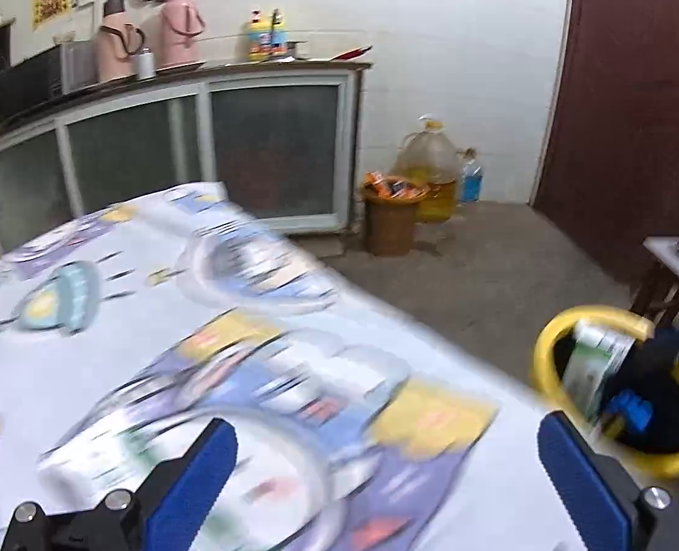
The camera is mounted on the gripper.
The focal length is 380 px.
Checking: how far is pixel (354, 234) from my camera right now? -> 1.456 meters or so.
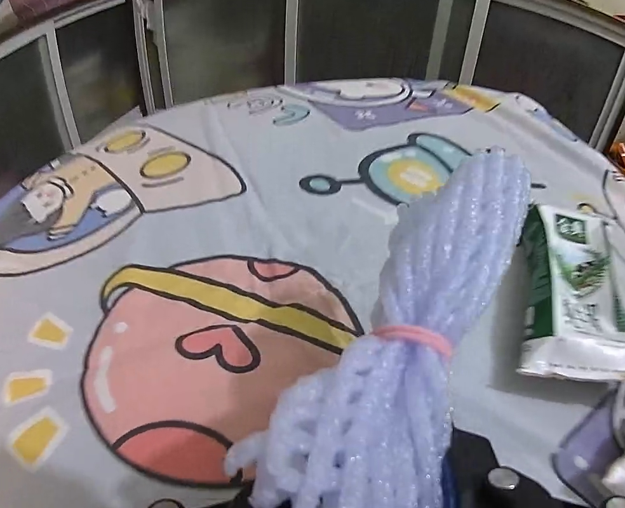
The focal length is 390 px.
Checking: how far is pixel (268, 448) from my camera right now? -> 0.077 meters or so.
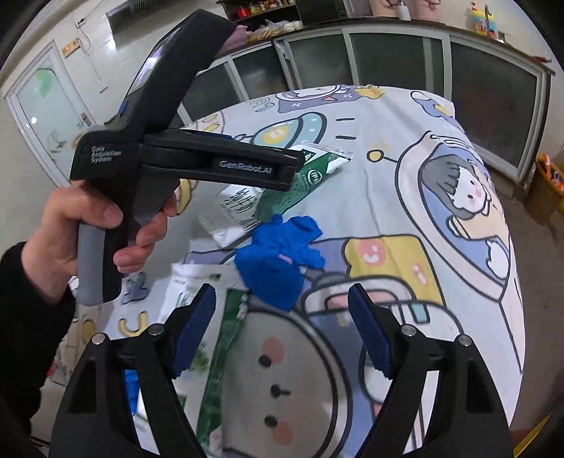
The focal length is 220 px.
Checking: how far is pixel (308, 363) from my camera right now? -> 0.132 meters or so.
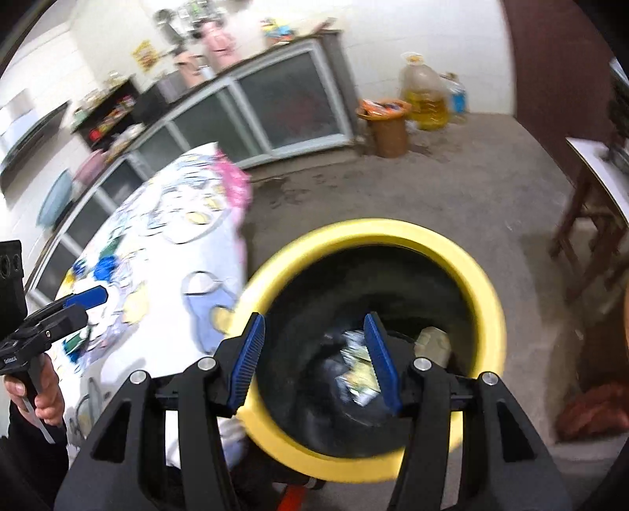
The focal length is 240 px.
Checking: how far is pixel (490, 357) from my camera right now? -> 0.146 meters or so.
